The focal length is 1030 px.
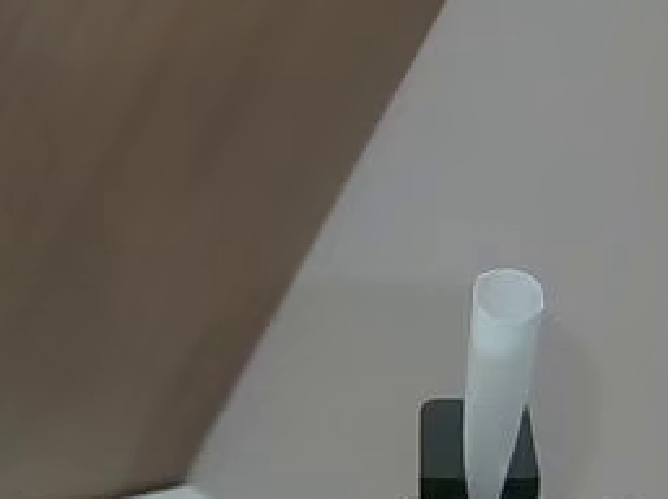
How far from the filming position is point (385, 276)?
79.3cm

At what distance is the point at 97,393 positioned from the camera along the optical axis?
68.1 cm

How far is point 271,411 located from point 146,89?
356mm

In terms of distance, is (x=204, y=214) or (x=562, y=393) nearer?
(x=204, y=214)

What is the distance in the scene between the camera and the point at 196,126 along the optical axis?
60.8 cm

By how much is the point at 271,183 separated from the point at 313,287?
127mm

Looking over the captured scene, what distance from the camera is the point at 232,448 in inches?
33.37

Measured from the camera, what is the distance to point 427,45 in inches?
30.79

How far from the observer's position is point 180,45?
1.823 feet

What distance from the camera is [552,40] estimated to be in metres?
0.737

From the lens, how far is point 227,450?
2.785 feet

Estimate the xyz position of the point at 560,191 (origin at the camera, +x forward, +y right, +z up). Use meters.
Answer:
(0.736, 0.166, 0.043)

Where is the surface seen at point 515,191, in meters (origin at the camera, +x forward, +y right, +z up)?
(0.750, 0.136, 0.043)

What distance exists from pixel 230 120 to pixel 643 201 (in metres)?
0.295

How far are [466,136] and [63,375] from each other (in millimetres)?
334

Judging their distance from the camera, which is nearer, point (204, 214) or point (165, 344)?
point (204, 214)

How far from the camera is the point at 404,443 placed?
787 mm

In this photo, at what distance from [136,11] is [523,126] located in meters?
0.335

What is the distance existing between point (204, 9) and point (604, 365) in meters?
0.377

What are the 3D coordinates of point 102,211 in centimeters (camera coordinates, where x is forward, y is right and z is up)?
(58.1, -12.7, 2.1)
